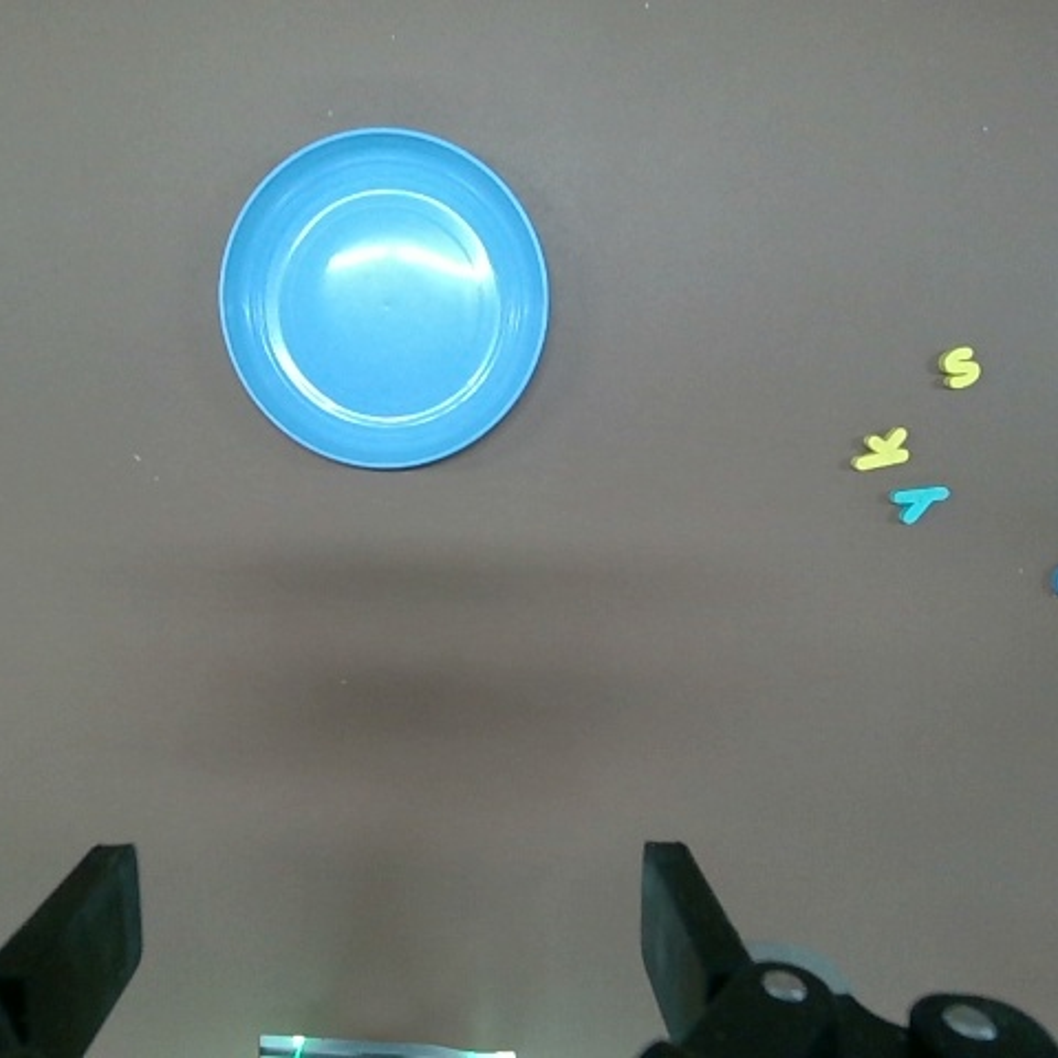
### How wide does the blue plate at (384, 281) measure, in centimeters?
19.8 centimeters.

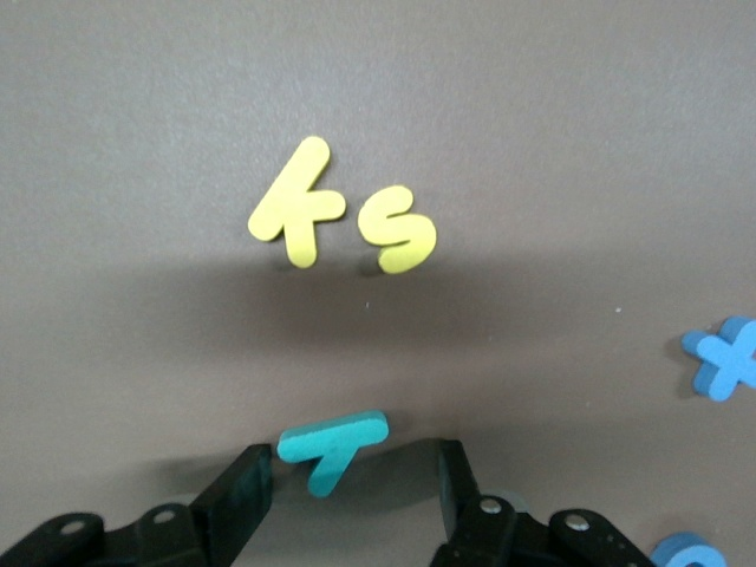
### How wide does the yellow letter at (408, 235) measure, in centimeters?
1.6 centimeters.

